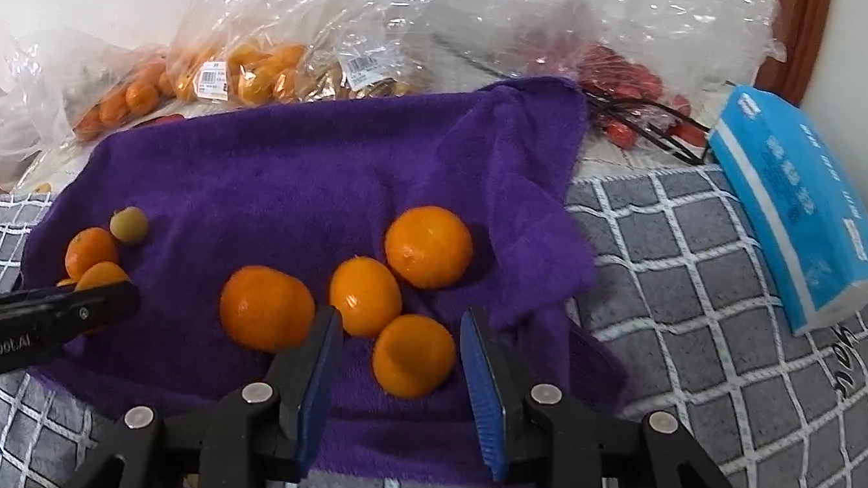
Input: The round orange near <427, 245> or the smaller orange near <413, 353>: which one is farther away from the camera?
Output: the round orange
Input: Between the purple terry towel and the grey checked cloth, which is further from where the shot was taken?
Output: the purple terry towel
Input: Quick one: is the round orange near <427, 245> under 0.06 m wide? True or false?
Output: true
